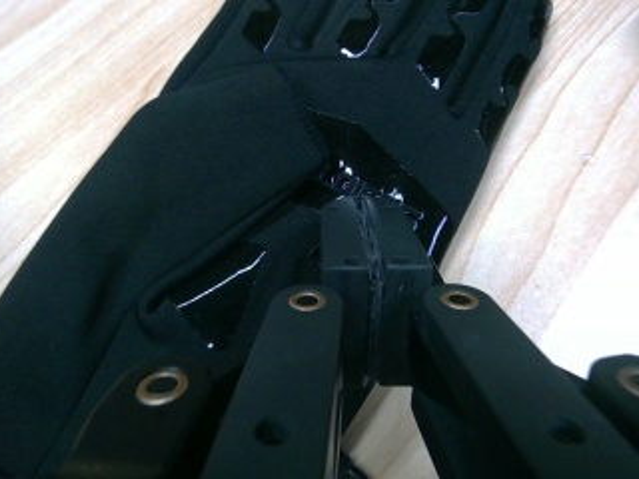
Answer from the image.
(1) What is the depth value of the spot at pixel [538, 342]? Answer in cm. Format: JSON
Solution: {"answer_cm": 11.1}
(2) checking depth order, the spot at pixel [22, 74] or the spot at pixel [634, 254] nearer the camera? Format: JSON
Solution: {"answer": "spot at pixel [634, 254]"}
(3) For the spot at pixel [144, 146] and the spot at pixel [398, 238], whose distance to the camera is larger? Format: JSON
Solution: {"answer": "spot at pixel [144, 146]"}
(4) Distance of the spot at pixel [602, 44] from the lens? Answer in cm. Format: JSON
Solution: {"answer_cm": 13.4}
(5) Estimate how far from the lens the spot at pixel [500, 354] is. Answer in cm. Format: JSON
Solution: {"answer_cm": 6.0}
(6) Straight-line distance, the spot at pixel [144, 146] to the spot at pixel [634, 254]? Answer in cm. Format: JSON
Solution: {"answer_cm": 13.9}
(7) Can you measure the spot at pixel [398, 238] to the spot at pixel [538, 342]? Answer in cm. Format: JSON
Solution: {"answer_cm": 5.3}
